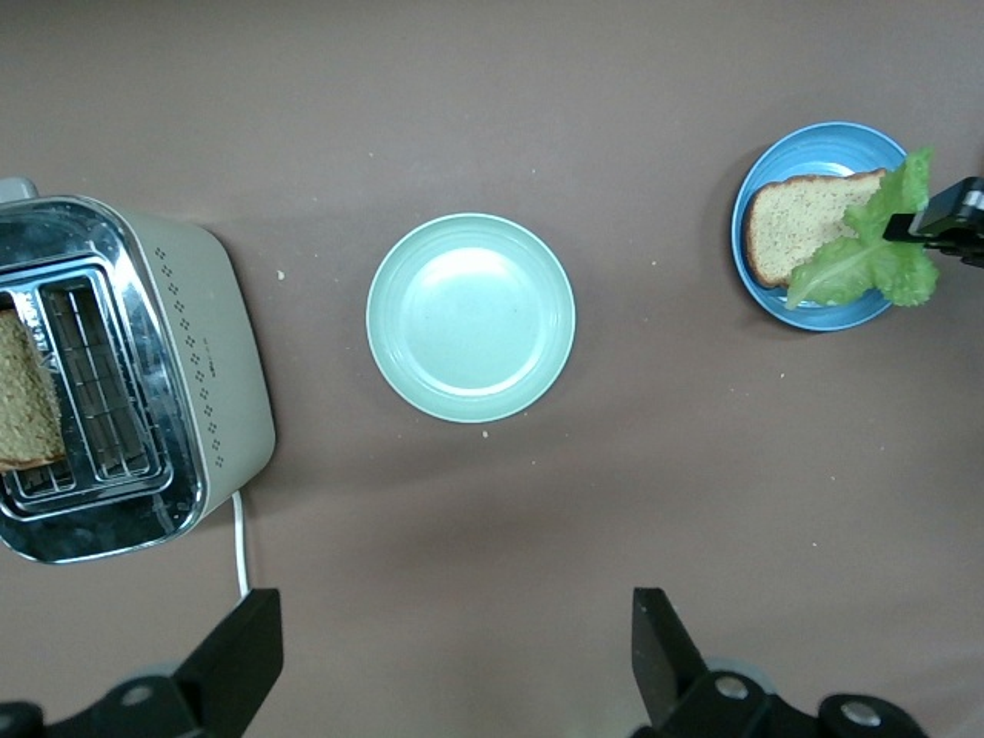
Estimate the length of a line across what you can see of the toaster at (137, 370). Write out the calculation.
Real size ~ 23.5 cm
Opposite edges: (137, 214), (137, 548)
Size in pixels = 548 - 214 = 334 px
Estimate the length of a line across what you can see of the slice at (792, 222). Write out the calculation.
Real size ~ 13.1 cm
Opposite edges: (747, 258), (855, 174)
Size in pixels = sqrt((855 - 747)**2 + (258 - 174)**2) = 137 px
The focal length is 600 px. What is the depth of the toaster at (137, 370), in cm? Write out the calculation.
Depth = focal length * real size / size in pixels = 600 * 23.5 / 334 = 42.2 cm
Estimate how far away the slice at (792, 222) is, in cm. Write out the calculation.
Depth = focal length * real size / size in pixels = 600 * 13.1 / 137 = 57.4 cm
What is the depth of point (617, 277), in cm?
59.2
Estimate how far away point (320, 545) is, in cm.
61.2
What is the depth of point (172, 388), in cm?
40.7
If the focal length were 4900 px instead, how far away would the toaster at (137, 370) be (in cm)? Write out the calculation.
Depth = focal length * real size / size in pixels = 4900 * 23.5 / 334 = 344.8 cm
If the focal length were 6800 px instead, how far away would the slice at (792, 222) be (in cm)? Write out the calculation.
Depth = focal length * real size / size in pixels = 6800 * 13.1 / 137 = 650.2 cm
